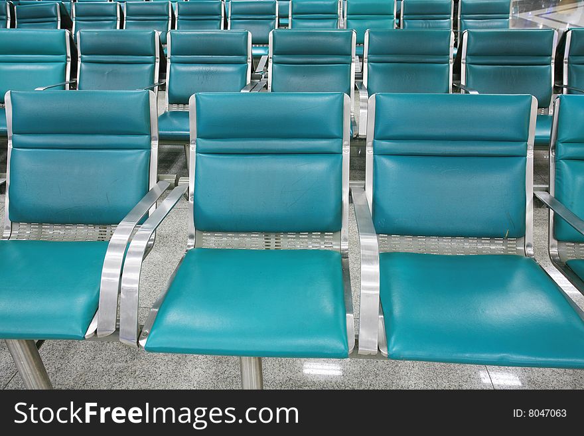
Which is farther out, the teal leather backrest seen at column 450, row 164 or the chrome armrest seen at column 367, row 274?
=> the teal leather backrest
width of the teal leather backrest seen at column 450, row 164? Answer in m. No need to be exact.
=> around 0.5 m
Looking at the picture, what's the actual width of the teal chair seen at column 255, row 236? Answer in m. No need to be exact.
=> around 0.6 m
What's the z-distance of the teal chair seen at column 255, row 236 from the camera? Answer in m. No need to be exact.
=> around 1.9 m
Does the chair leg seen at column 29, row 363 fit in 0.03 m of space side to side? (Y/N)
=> N
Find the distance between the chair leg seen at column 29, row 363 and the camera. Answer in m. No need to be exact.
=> around 1.6 m
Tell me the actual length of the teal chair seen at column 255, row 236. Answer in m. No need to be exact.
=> around 0.9 m
